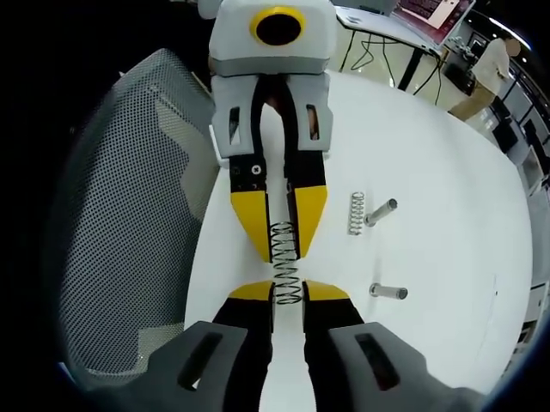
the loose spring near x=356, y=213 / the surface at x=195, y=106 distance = 10.0 inches
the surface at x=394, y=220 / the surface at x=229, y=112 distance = 8.9 inches
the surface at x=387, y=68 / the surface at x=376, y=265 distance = 38.2 inches
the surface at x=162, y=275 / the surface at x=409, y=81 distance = 36.0 inches
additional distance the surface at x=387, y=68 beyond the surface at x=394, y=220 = 16.0 inches
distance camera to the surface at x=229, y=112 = 4.0 inches
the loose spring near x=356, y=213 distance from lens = 8.2 inches
